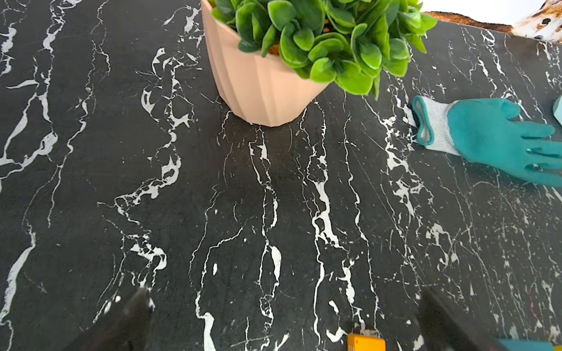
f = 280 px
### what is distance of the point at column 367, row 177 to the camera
~0.304m

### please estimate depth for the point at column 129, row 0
~0.307m

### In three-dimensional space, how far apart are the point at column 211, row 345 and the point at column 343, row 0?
~0.246m

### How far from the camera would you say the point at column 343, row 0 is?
~0.145m

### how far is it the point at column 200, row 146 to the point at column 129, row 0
~0.191m

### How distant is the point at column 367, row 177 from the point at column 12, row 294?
~0.312m

